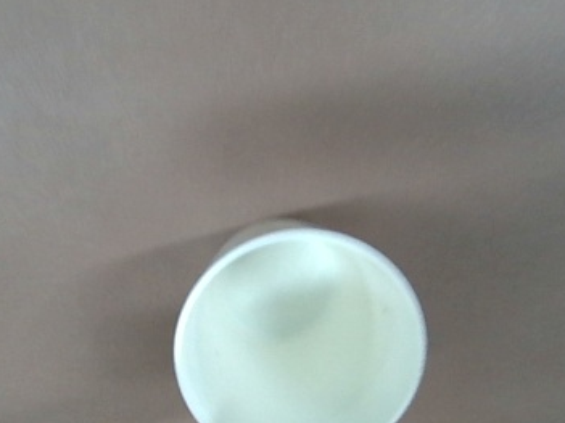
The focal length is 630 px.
Prompt: Estimate the distance from the camera to the point at column 329, row 414. Use mm. Number only.
Response: 209

Prompt: I need to know: is the cup at column 300, row 344 over 200 mm from the camera? Write 1 for yes and 0 for no.
Response: 1

Prompt: Estimate how far from the lens the point at column 247, row 279 is. Use mm. Number only.
Response: 268

Prompt: Which sits closer to the camera, the point at column 224, row 232 or the point at column 189, row 338, in this frame?
Response: point at column 189, row 338

Prompt: I need to know: is the point at column 116, row 269 over 500 mm from the camera? Write 1 for yes and 0 for no.
Response: 0

Prompt: If I drew a straight line from the cup at column 300, row 344 to the point at column 224, row 232, how long would it be (mm)? Number only.
Response: 59

